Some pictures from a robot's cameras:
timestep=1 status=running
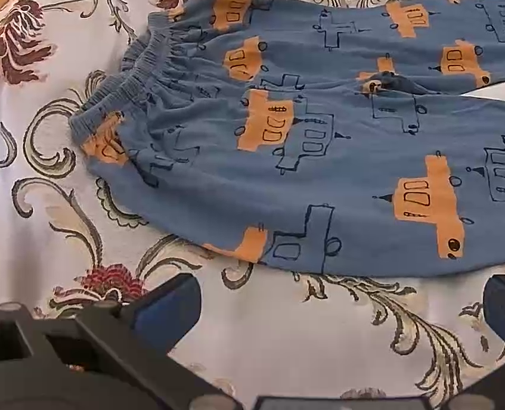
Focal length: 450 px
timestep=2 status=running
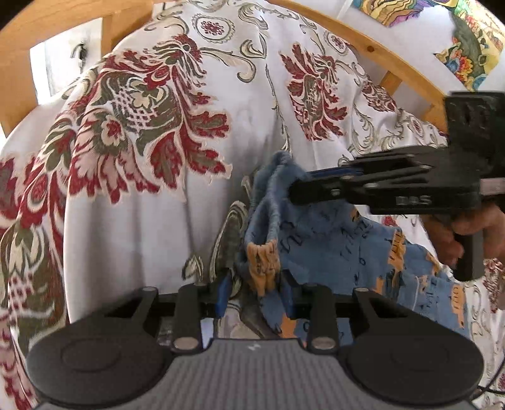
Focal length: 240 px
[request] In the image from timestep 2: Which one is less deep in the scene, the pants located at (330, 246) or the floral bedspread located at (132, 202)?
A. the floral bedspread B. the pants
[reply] A
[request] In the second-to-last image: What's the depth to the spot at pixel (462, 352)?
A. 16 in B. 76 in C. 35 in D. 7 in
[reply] D
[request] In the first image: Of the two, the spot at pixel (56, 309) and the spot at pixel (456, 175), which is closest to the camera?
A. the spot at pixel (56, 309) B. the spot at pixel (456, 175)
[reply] A
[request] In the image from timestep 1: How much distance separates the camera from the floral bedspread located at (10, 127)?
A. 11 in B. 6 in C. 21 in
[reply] A
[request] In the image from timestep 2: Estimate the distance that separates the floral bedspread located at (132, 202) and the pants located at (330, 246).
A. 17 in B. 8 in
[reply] B
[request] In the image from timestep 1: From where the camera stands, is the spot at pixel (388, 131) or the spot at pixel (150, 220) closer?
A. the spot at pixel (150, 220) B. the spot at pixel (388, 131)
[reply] A
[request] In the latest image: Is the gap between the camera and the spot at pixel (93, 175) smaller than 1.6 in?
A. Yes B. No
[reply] B
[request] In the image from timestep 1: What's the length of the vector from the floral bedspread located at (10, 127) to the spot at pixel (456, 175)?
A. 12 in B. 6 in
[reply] A
